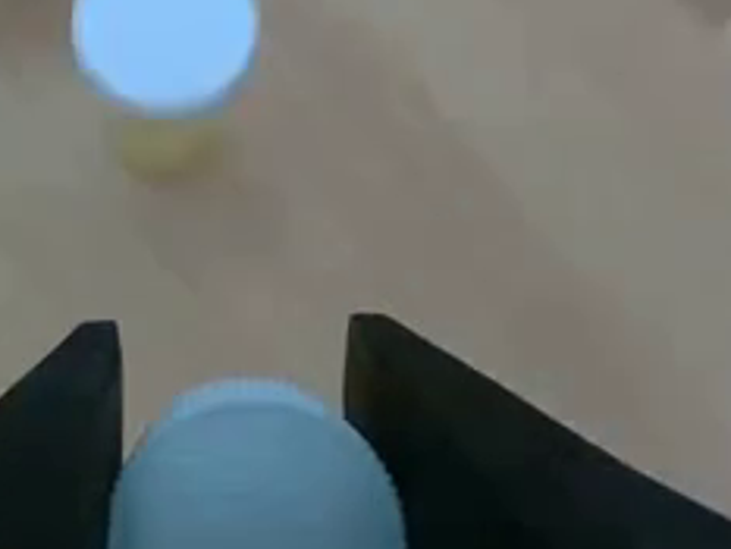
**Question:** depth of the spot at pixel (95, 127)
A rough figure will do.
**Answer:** About 0.20 m

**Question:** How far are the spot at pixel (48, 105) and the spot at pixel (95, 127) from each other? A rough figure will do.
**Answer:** About 0.01 m

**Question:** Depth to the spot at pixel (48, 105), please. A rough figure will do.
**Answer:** About 0.19 m

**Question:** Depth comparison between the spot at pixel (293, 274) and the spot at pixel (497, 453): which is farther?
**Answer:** The spot at pixel (293, 274)

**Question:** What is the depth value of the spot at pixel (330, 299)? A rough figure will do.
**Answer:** About 0.20 m

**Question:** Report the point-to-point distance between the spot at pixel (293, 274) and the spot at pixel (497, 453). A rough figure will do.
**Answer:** About 0.13 m

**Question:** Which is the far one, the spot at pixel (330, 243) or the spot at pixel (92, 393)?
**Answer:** The spot at pixel (330, 243)

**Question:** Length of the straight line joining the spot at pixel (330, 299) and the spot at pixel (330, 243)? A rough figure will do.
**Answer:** About 0.01 m

